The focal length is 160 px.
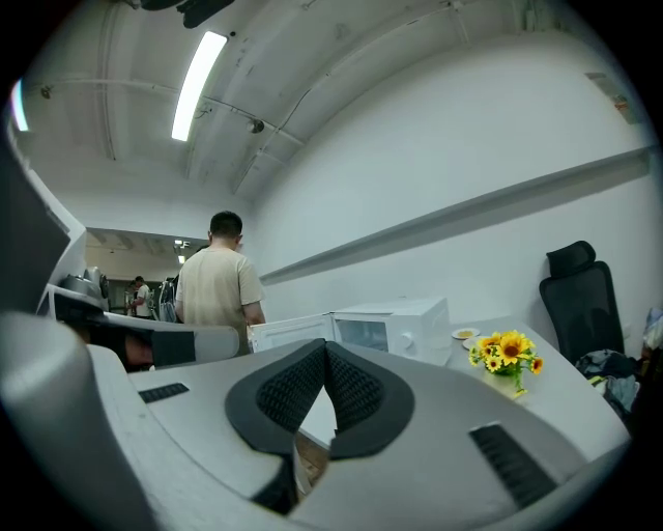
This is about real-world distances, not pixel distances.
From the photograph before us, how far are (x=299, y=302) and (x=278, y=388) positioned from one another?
6.694ft

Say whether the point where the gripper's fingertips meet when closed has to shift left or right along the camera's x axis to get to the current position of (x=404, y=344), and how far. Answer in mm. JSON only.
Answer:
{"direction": "right", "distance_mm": 216}

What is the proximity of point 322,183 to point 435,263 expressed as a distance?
133.7cm

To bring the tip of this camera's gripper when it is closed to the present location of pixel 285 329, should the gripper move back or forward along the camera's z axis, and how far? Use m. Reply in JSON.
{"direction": "forward", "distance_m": 0.496}

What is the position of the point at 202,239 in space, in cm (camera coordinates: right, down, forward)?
(-222.9, -43.9, 227.2)

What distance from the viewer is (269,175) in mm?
2494

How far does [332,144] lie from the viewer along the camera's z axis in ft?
4.93

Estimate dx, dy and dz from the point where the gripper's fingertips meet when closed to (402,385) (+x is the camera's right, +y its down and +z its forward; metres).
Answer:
(0.038, -0.001, -0.052)

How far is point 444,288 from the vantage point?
36.32 inches

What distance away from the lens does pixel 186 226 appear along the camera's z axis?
2096 millimetres

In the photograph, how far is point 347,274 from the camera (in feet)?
4.92

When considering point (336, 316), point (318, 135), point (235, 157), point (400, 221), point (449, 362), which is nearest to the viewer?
point (449, 362)

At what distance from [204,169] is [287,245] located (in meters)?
2.28

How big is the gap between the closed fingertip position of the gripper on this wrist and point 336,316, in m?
0.63

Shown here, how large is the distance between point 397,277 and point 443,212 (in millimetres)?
582

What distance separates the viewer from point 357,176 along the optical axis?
1264 millimetres

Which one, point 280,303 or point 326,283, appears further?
point 280,303

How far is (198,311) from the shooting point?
569 mm

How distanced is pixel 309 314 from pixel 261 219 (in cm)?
191.9

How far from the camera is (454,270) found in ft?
2.90

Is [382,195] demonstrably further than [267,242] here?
No

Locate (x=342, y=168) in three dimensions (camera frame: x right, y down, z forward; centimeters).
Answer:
(12.0, -93.6, 138.9)

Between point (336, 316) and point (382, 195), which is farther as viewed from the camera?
point (382, 195)

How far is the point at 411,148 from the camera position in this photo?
0.93 m

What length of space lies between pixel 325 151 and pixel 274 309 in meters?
2.44

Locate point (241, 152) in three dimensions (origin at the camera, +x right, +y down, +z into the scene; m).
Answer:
(-1.450, -1.828, 2.050)

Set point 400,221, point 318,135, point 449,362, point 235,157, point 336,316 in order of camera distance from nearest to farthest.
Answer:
point 449,362 < point 336,316 < point 400,221 < point 318,135 < point 235,157
